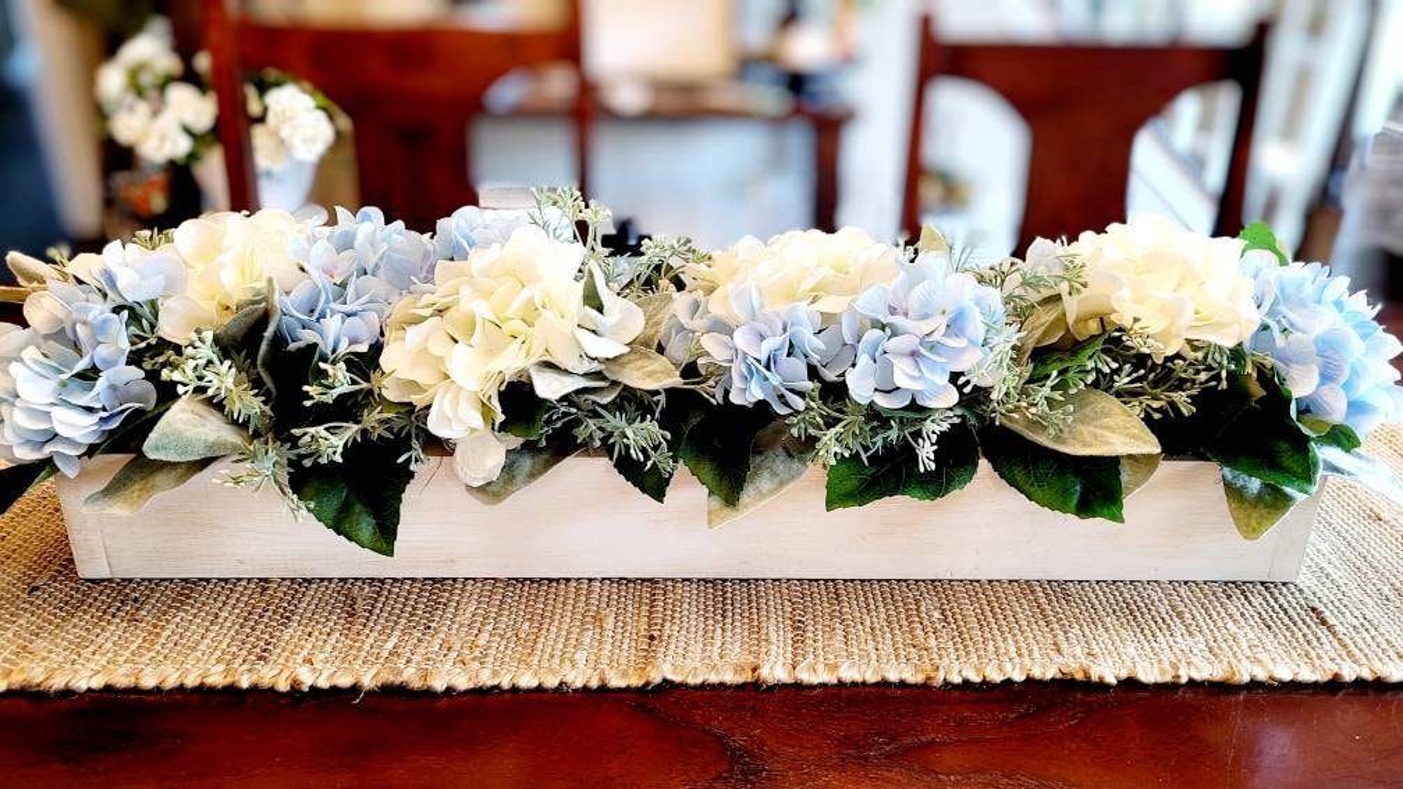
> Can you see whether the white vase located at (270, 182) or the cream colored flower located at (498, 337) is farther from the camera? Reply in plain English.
Between the white vase located at (270, 182) and the cream colored flower located at (498, 337), the object deeper in the scene is the white vase.
